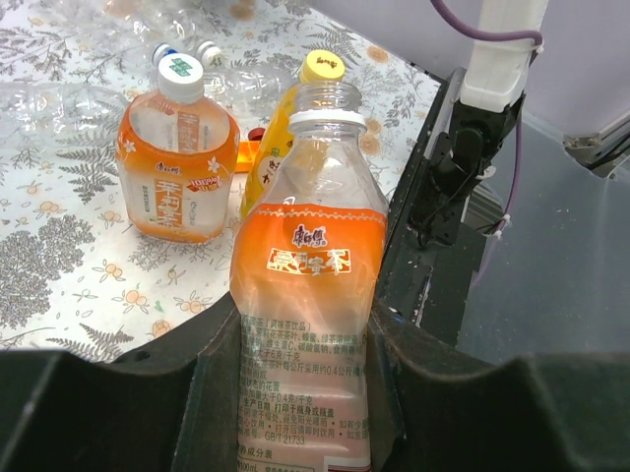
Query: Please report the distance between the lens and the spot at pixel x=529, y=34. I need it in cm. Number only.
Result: 37
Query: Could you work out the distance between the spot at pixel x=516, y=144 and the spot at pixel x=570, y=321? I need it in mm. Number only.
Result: 302
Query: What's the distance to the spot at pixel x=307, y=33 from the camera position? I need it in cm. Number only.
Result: 64
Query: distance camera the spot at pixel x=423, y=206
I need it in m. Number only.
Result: 0.53
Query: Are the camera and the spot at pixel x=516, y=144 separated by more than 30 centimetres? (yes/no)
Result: yes
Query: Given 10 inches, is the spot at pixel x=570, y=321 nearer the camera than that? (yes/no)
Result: no
